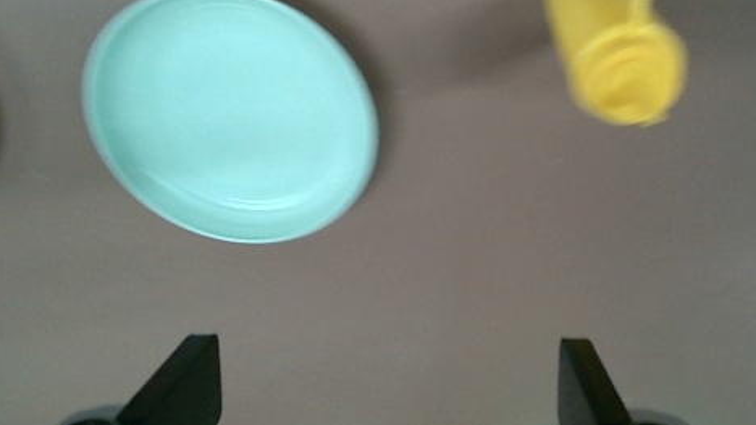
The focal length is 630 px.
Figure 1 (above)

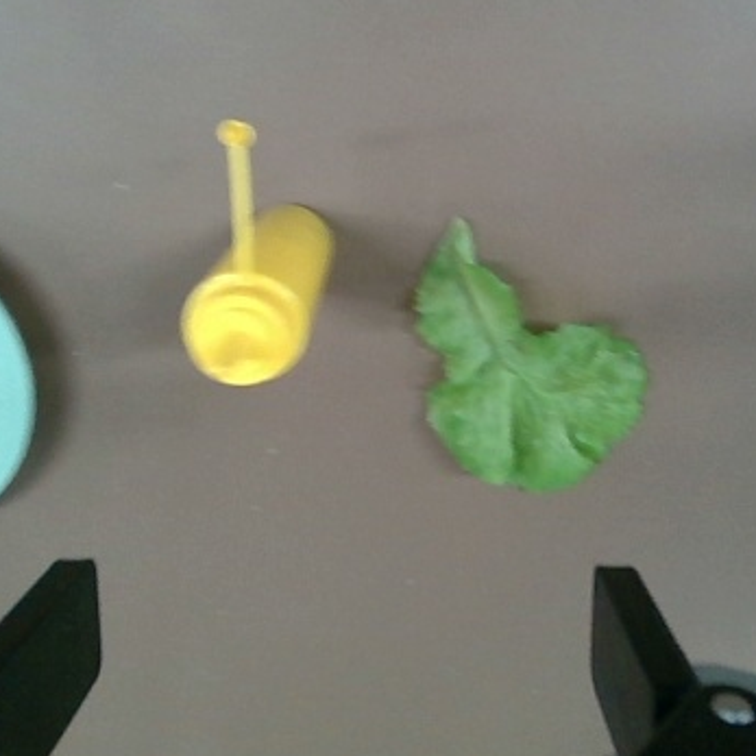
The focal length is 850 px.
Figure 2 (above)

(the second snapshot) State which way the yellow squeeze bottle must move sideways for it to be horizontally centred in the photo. right
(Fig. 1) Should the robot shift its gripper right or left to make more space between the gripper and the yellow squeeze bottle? left
